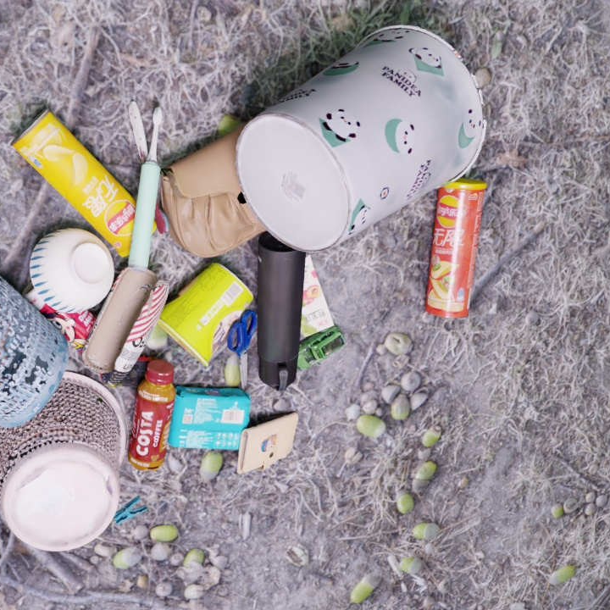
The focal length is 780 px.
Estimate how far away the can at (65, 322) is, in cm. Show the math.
Edges: (24, 294), (93, 325)
True size parallel to the image plane ≈ 10.7 cm
Size in the image = √((93 - 24)² + (325 - 294)²) = 76 px
Distance = focal length · true size / size in the image = 780 · 10.7 / 76 = 109.8 cm
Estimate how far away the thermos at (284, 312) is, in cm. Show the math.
Edges: (283, 243), (277, 390)
True size parallel to the image plane ≈ 21.4 cm
Size in the image = √((283 - 277)² + (390 - 243)²) = 147 px
Distance = focal length · true size / size in the image = 780 · 21.4 / 147 = 113.6 cm
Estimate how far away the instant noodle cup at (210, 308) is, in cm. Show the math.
Edges: (236, 276), (178, 344)
True size parallel to the image plane ≈ 13.0 cm
Size in the image = √((236 - 178)² + (344 - 276)²) = 89 px
Distance = focal length · true size / size in the image = 780 · 13.0 / 89 = 113.9 cm
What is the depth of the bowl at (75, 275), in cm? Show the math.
Edges: (29, 270), (114, 270)
True size parallel to the image plane ≈ 11.5 cm
Size in the image = 114 - 29 = 85 px
Distance = focal length · true size / size in the image = 780 · 11.5 / 85 = 105.5 cm
